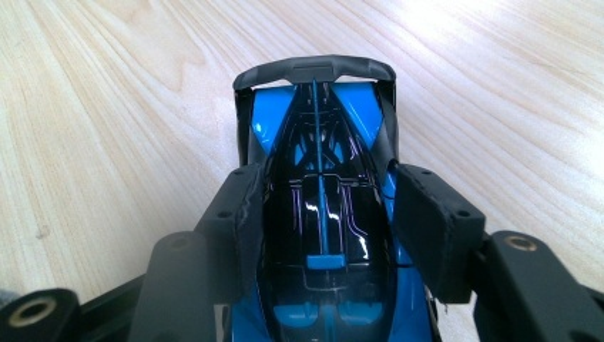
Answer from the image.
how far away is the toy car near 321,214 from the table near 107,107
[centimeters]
They're about 15.0 centimeters apart.
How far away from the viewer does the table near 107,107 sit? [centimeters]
It's about 17.2 centimeters away.
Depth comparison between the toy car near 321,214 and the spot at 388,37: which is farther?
That's the spot at 388,37.
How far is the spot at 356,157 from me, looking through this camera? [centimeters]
Depth: 9.7 centimeters.
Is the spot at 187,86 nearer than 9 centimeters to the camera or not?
Nope.
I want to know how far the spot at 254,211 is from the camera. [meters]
It's roughly 0.080 meters from the lens.
